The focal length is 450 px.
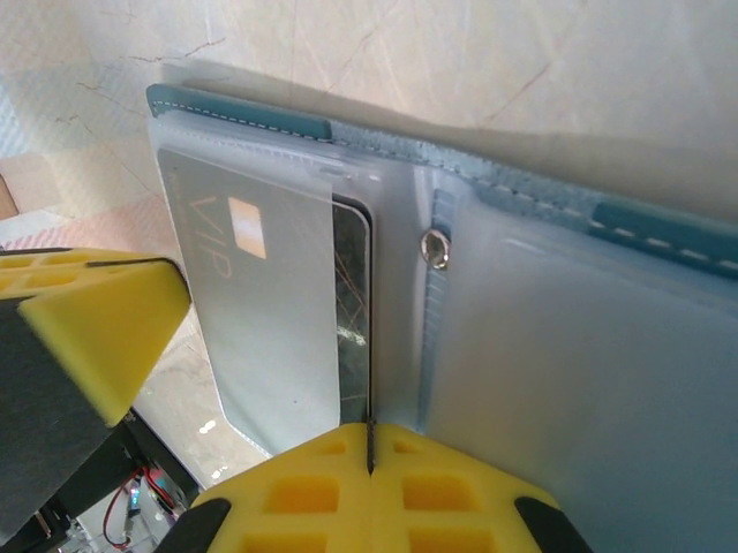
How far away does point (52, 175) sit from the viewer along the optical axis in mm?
213

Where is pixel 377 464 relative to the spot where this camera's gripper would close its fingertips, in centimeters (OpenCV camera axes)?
(0.1, -0.5, -2.1)

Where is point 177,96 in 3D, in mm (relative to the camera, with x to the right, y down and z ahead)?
(-42, -41, 102)

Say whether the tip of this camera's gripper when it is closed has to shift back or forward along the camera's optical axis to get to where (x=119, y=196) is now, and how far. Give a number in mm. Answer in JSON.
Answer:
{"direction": "forward", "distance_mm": 70}

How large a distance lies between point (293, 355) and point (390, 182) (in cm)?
4.7

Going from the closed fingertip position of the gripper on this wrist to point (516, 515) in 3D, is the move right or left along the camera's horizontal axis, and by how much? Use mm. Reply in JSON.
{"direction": "right", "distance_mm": 18}

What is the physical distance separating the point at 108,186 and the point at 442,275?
5.88 inches

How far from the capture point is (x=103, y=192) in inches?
6.83

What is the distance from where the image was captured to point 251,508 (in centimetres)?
6.1

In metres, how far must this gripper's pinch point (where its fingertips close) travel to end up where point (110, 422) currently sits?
0.06

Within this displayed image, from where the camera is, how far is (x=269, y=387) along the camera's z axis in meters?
0.11

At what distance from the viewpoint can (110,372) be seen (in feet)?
0.34

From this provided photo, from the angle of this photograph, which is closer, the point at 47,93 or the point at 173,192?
the point at 173,192

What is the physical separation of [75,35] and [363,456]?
0.14 meters

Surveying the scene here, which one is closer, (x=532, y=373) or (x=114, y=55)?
(x=532, y=373)

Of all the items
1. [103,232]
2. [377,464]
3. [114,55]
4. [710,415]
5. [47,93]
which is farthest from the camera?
[103,232]

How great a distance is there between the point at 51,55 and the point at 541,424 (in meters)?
0.18

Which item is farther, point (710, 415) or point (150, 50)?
point (150, 50)

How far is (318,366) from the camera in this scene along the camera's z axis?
0.09 meters

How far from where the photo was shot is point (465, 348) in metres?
0.07

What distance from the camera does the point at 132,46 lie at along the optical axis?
110 millimetres

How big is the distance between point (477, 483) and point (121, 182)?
148 millimetres

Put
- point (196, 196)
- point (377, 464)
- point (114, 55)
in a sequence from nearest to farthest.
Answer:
1. point (377, 464)
2. point (196, 196)
3. point (114, 55)

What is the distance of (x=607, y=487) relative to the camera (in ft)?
0.20

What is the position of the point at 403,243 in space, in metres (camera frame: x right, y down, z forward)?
(0.006, -0.005, 0.067)

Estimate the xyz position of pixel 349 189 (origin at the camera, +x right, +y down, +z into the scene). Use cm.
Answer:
(-0.2, -1.3, 6.7)

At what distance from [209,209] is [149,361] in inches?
1.88
